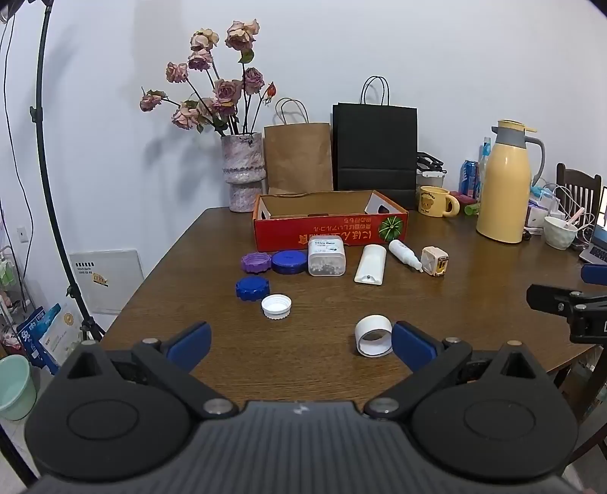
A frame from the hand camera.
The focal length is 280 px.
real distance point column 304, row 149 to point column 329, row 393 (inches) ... 29.0
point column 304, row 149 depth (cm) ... 83.8
